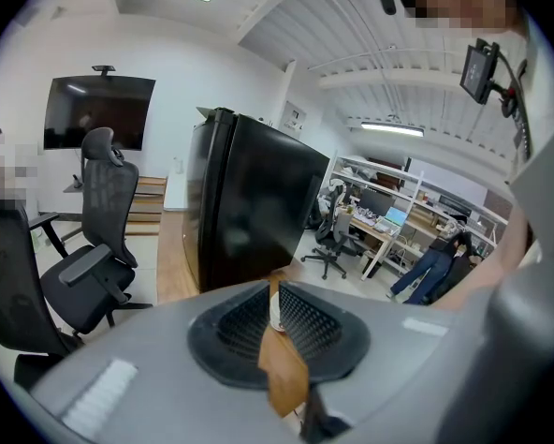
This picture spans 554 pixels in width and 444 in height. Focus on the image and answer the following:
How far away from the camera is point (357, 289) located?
1709 mm

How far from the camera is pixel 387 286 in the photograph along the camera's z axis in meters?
1.903

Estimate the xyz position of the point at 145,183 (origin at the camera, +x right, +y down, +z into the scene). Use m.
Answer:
(-1.490, -0.425, 1.206)

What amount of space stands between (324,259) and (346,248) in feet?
1.449

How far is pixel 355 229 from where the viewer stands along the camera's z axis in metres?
3.247

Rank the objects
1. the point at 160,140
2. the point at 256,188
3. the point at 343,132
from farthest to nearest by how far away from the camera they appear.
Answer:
the point at 343,132 > the point at 160,140 > the point at 256,188

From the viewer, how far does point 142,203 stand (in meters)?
1.299

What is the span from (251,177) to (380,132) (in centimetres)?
429.7

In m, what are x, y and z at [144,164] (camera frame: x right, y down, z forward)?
(-1.584, -0.673, 1.223)

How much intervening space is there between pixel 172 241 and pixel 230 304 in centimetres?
61.4

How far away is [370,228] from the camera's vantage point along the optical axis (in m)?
1.853

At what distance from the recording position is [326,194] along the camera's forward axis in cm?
174.8

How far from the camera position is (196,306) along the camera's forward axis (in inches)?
2.67

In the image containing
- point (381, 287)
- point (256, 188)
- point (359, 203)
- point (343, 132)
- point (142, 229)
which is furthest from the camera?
point (343, 132)

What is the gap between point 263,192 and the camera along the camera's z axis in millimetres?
338

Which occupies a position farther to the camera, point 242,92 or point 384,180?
point 384,180

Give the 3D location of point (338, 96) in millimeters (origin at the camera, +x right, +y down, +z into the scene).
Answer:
(1268, -2513, 2136)

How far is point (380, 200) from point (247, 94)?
277.8cm

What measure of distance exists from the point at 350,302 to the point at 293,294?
0.039 metres

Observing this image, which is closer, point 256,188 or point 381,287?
point 256,188

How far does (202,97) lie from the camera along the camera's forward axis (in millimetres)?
1231

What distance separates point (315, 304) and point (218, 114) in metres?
0.303
